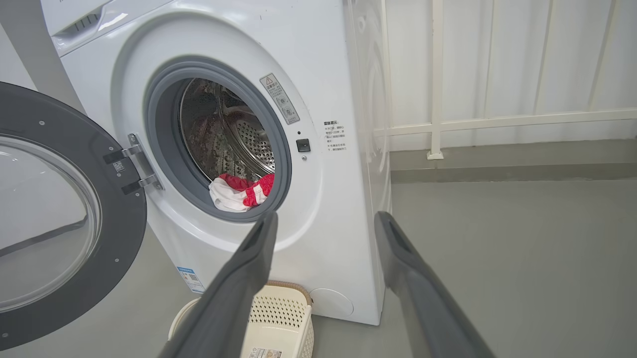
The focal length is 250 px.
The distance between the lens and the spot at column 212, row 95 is 27.4 in.
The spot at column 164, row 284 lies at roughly 32.2 in from the camera.
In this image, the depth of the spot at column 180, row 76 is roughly 16.1 in.
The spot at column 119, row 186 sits 19.4 in from the camera.
